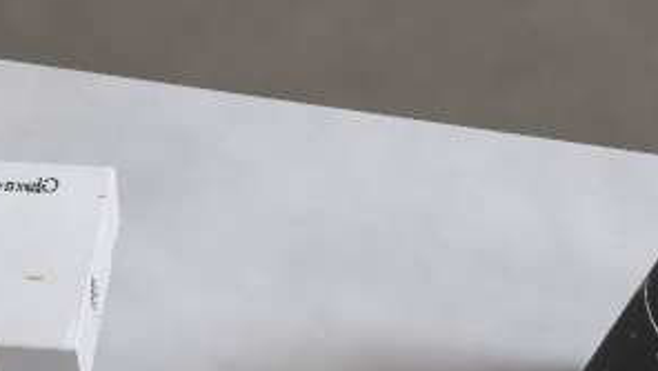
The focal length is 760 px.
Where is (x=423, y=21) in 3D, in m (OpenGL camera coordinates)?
(0.070, 0.128, -0.615)

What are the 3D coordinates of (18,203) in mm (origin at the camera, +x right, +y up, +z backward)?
(-113, -6, -264)

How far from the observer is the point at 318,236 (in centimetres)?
31.7

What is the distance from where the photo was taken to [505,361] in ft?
0.94

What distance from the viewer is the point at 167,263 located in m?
0.29

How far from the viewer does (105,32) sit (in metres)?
0.64

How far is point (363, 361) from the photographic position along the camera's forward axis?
0.909ft

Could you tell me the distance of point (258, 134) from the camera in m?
0.36

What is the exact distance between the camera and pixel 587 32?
2.007 ft

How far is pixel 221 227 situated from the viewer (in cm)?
31.3

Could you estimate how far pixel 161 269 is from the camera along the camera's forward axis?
0.29 metres

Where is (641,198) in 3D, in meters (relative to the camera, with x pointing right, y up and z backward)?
(0.132, -0.006, -0.358)
